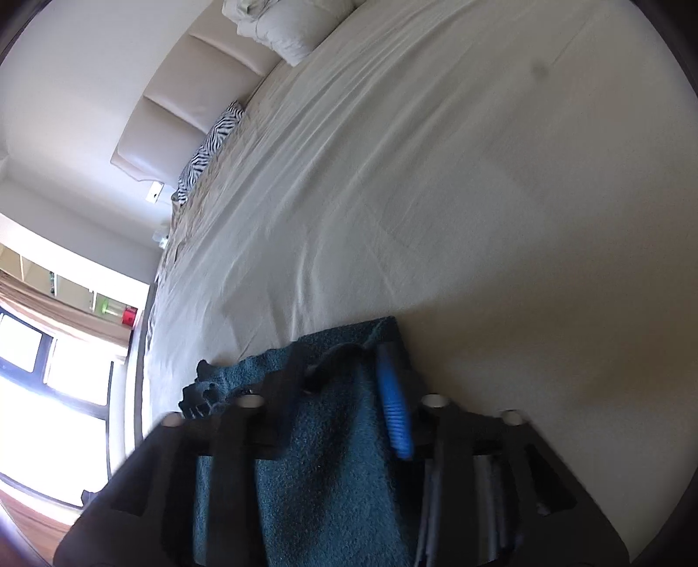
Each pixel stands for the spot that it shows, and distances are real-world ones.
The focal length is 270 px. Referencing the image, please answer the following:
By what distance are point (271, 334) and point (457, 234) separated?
0.18 metres

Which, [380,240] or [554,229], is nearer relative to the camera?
[554,229]

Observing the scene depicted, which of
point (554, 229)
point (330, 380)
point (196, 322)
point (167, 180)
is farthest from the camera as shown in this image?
point (167, 180)

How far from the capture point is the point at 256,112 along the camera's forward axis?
0.85 metres

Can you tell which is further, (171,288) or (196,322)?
(171,288)

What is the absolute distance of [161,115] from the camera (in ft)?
4.11

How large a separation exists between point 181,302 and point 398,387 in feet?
1.98

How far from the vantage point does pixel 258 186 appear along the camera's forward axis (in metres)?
0.41

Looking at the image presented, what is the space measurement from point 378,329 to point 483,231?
81mm

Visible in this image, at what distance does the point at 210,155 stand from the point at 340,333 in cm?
148.3

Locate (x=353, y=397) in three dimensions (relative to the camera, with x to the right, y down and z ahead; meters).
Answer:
(0.005, 0.063, 0.140)

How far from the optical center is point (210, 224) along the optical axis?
590mm

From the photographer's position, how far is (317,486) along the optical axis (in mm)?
124

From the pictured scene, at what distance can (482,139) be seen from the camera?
0.15 metres

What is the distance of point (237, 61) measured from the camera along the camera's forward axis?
1.08m

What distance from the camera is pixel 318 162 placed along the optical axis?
0.29 metres

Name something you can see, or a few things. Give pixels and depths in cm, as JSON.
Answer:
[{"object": "teal cloth", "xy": [331, 457], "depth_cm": 13.1}]

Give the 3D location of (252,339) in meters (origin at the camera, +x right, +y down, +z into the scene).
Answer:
(-0.093, 0.058, 0.263)
